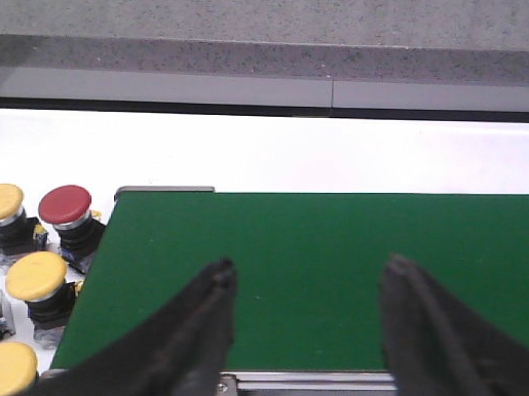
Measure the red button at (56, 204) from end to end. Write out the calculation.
Physical size ≈ 3.7 cm
Edge pixels: (39, 204), (89, 204)
Size in the image = 89 - 39 = 50 px
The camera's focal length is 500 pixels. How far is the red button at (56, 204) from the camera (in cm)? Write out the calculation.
Depth = focal length × physical size / size in the image = 500 × 3.7 / 50 = 37.0 cm
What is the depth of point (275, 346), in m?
0.31
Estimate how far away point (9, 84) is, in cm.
58.6
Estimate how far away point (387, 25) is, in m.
0.55
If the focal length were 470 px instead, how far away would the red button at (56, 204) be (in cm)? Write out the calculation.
Depth = focal length × physical size / size in the image = 470 × 3.7 / 50 = 34.8 cm
